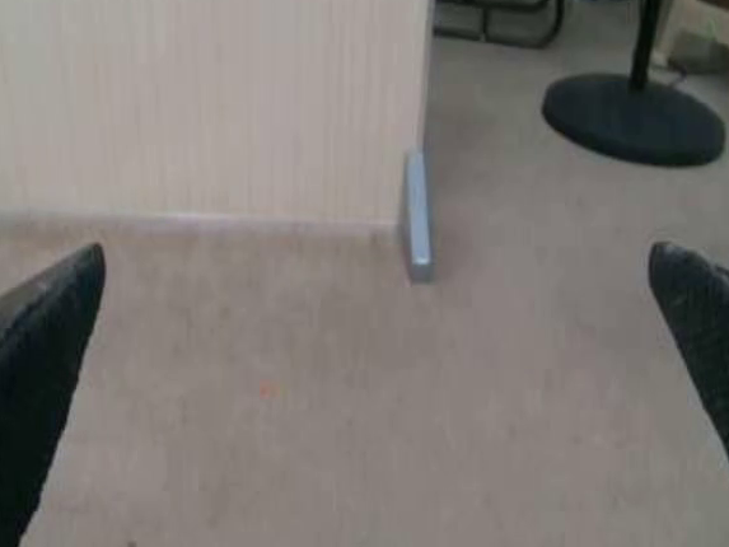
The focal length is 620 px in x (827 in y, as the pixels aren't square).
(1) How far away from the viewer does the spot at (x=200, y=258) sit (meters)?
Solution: 0.953 meters
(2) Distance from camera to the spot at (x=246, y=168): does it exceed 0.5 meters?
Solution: yes
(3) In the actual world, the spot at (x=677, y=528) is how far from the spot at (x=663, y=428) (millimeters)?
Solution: 125 millimeters
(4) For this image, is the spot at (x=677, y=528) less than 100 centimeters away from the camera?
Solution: yes
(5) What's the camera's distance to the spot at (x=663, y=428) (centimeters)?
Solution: 75.7 centimeters
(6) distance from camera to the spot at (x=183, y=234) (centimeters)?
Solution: 100.0 centimeters
